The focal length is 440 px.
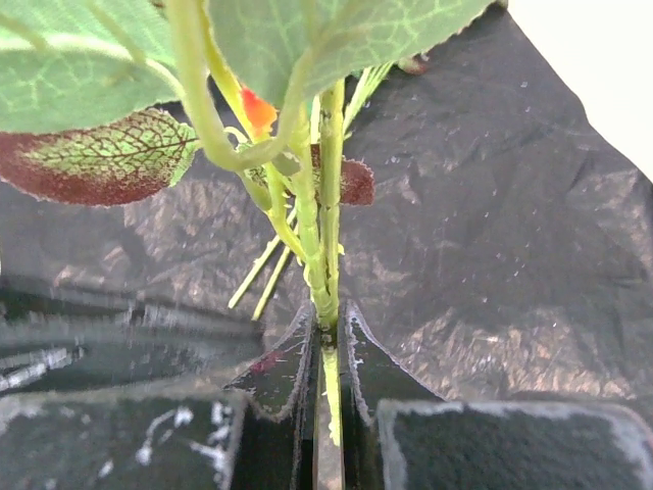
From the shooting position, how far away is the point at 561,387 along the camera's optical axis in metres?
0.324

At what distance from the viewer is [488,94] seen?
1.374 feet

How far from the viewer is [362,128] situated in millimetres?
422

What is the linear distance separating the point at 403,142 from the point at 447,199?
0.227ft

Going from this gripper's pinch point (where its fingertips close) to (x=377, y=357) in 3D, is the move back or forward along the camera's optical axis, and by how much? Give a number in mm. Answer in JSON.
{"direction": "back", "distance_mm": 55}

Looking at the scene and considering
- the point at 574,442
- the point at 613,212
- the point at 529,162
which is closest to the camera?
the point at 574,442

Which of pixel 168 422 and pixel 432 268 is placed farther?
pixel 432 268

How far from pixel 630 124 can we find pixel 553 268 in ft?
0.554

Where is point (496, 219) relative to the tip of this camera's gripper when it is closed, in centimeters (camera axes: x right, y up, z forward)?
(14.7, 4.3, 23.1)

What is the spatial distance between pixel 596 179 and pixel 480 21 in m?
0.204

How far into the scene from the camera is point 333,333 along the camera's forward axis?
0.125m

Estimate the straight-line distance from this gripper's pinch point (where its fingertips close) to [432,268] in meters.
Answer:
0.239

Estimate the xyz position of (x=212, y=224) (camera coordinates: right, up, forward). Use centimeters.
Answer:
(-10.3, 1.9, 40.6)

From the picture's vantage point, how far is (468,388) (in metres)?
0.338

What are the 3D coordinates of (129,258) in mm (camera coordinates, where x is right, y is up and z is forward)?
(-178, -13, 404)

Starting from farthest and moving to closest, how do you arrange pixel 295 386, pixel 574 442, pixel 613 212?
1. pixel 613 212
2. pixel 295 386
3. pixel 574 442

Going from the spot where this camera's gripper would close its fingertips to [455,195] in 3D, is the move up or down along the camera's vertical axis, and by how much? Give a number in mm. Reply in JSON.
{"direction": "up", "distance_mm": 66}

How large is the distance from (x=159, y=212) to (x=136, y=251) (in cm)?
4.1

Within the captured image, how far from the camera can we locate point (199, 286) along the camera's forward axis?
391 millimetres

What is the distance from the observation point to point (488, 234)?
376mm

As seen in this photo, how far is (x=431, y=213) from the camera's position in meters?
0.389

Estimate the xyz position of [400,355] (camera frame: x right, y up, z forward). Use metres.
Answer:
(0.060, -0.089, 0.352)

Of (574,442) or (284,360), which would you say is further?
(284,360)

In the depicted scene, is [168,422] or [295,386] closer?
[168,422]

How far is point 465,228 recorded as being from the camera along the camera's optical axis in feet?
1.250

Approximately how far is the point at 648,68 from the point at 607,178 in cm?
13.9

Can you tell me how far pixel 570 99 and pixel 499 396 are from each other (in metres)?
0.281
